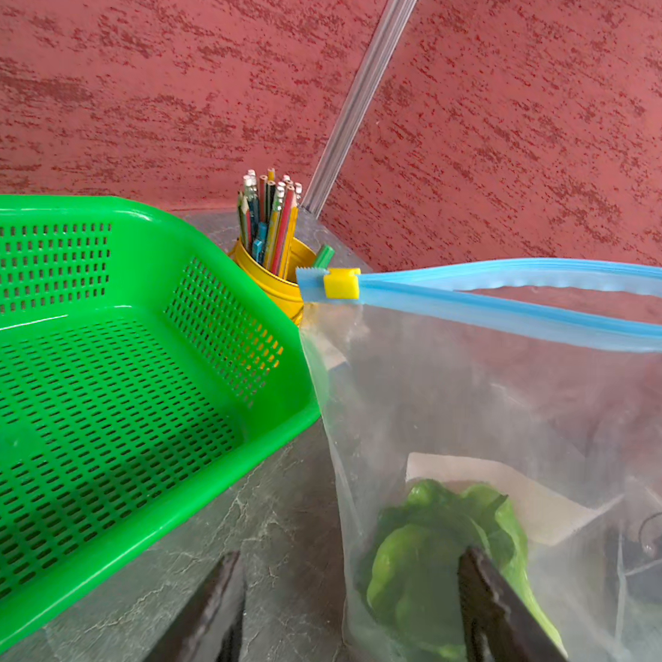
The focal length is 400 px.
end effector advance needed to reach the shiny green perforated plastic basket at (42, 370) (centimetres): 21
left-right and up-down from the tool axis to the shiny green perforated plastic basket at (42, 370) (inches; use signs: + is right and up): [-10, -3]
